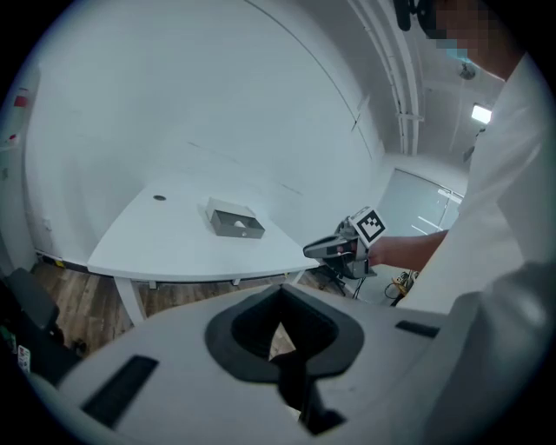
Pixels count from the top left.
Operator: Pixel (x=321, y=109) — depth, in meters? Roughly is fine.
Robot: 0.87 meters
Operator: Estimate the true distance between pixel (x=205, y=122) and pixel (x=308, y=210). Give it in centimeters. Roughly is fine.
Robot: 115 centimeters
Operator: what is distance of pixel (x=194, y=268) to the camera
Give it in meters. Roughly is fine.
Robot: 0.30 meters
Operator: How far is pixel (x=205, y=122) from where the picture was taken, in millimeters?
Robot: 542 millimeters
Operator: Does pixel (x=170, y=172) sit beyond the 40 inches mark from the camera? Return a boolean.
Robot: false
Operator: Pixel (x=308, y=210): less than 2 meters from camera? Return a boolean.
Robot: true
